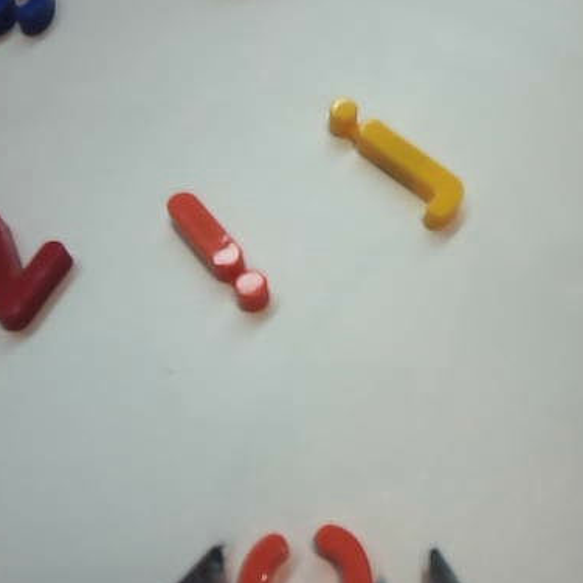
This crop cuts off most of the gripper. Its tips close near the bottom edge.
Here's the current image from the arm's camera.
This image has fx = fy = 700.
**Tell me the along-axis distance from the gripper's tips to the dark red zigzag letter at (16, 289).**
approximately 60 mm

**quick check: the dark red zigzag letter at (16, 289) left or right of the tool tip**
left

